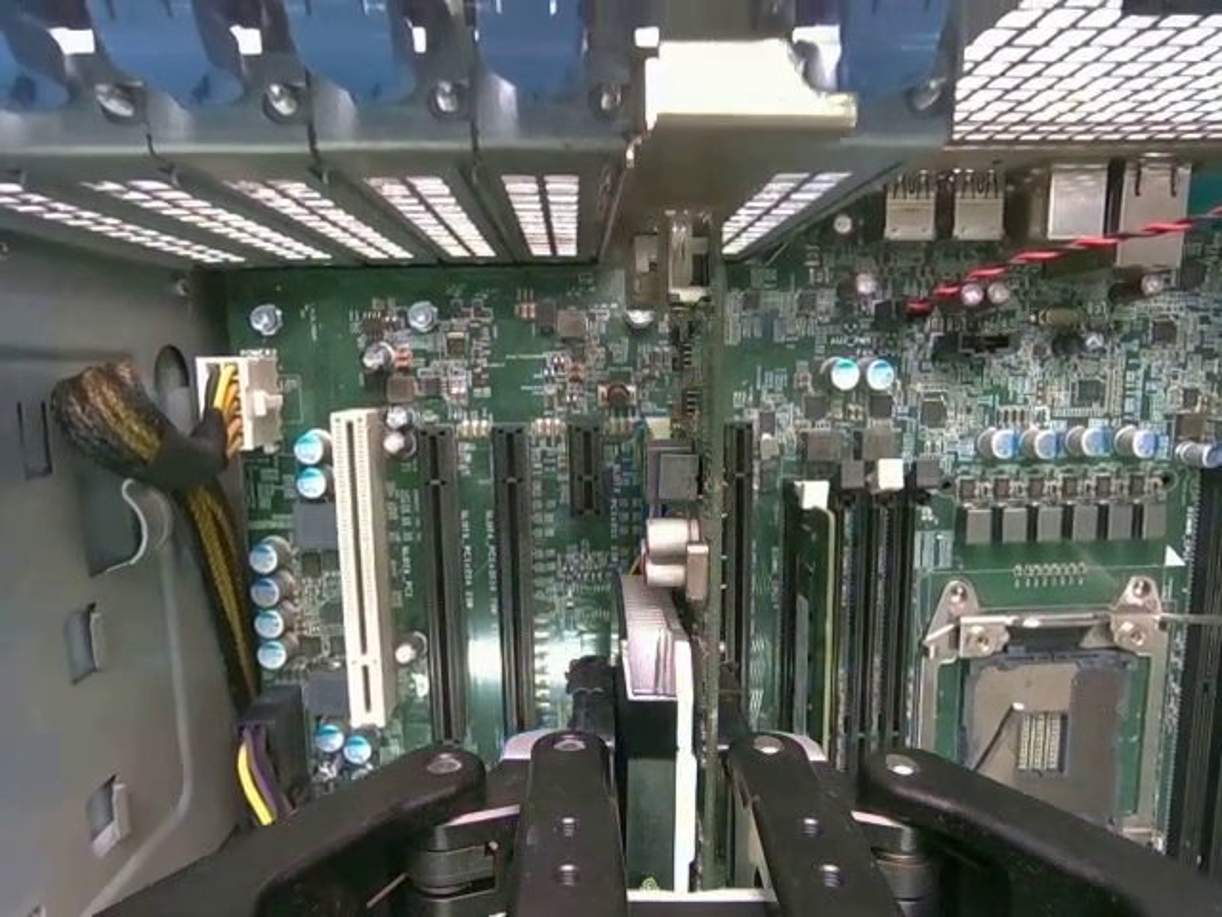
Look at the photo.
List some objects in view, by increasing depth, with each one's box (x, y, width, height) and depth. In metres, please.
1. blue plastic latch: [88, 0, 156, 109], 0.082 m
2. blue plastic latch: [284, 0, 132, 103], 0.083 m
3. blue plastic latch: [475, 0, 111, 99], 0.084 m
4. blue plastic latch: [840, 0, 109, 99], 0.085 m
5. black cable bundle: [52, 361, 208, 350], 0.136 m
6. red cable: [907, 204, 315, 111], 0.189 m
7. white PCI slot: [330, 409, 67, 319], 0.194 m
8. black PCIe slot: [493, 424, 42, 312], 0.200 m
9. black PCIe slot: [567, 418, 36, 98], 0.201 m
10. black PCIe slot: [420, 426, 48, 315], 0.210 m
11. black PCIe slot: [722, 422, 32, 273], 0.211 m
12. black PCIe slot: [878, 493, 38, 256], 0.213 m
13. green motherboard: [227, 231, 995, 615], 0.216 m
14. black PCIe slot: [1169, 470, 53, 405], 0.228 m

